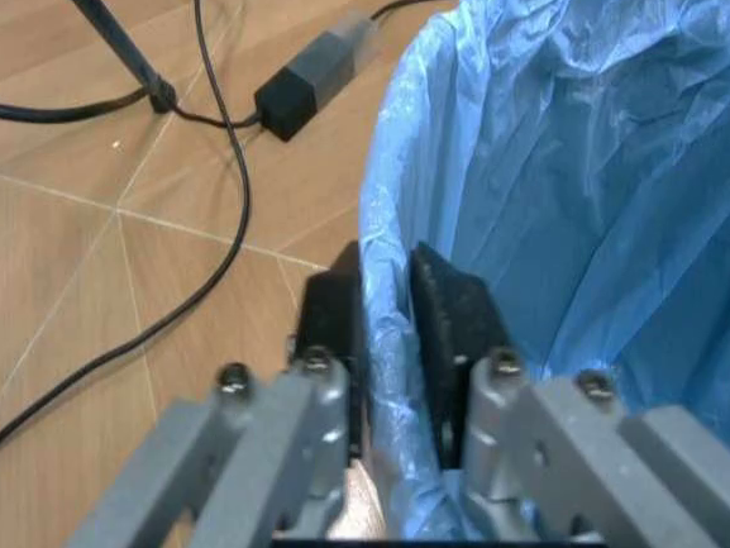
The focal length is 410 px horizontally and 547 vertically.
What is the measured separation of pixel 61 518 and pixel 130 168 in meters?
0.287

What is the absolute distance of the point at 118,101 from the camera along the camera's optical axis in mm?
515

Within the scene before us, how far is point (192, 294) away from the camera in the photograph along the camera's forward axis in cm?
38.9

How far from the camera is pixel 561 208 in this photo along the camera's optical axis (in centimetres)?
19.3

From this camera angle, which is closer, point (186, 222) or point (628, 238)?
point (628, 238)

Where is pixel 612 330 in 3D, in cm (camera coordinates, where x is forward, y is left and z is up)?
(22.0, -13.3, -2.3)

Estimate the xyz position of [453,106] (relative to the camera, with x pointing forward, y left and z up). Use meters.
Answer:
(0.147, -0.032, 0.045)

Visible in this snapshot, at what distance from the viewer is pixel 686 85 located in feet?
0.525

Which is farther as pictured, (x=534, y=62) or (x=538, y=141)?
(x=538, y=141)

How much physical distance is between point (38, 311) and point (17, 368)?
45 mm

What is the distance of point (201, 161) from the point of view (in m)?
0.467

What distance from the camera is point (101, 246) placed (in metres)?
0.421

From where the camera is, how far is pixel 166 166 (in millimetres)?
467

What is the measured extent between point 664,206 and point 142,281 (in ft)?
1.361

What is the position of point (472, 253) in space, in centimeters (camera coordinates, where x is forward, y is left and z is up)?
(19.8, -5.2, 0.7)

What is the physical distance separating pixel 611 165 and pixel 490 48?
76 millimetres

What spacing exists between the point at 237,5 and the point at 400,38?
257 mm

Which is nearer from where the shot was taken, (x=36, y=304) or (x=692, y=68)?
(x=692, y=68)

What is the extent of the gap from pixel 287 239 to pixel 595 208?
0.287m

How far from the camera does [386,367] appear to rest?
10.6 centimetres

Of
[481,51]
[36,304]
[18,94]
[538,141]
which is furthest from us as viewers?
[18,94]

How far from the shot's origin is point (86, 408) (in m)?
0.344

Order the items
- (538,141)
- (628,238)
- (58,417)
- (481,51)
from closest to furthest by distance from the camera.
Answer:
(481,51) → (538,141) → (628,238) → (58,417)
